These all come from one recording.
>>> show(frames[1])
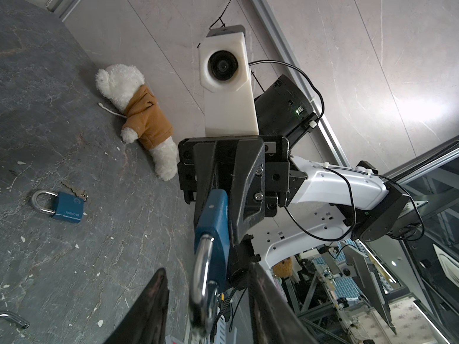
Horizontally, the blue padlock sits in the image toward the left.
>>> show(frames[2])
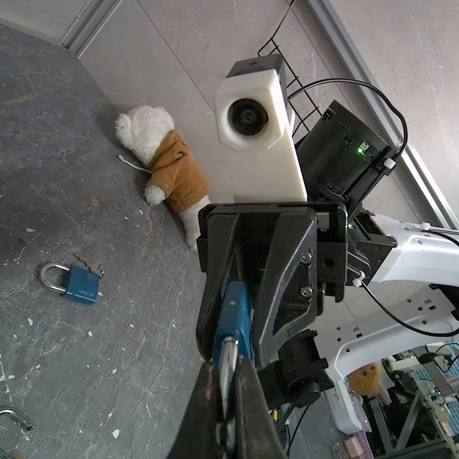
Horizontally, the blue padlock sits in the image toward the left.
